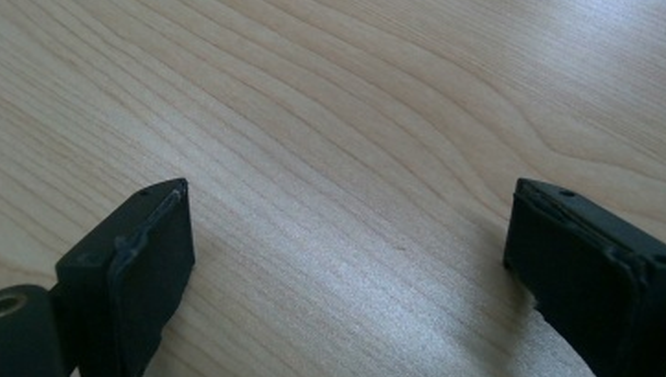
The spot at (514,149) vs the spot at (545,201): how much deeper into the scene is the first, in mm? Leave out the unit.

42

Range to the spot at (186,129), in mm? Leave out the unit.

120

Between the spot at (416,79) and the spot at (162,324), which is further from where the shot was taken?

spot at (416,79)

